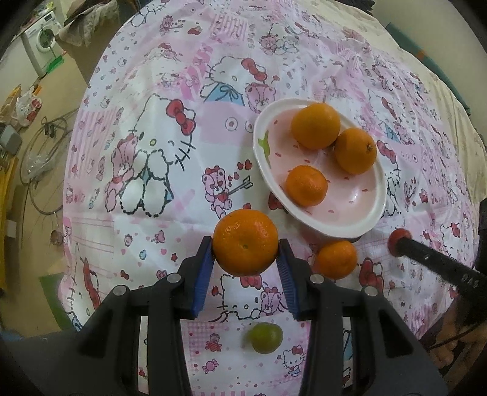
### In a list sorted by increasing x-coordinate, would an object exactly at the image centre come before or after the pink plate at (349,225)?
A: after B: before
B: before

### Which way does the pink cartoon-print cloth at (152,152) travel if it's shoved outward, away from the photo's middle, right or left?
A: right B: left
B: left

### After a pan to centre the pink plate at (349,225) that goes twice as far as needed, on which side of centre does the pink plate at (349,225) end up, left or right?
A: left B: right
A: left

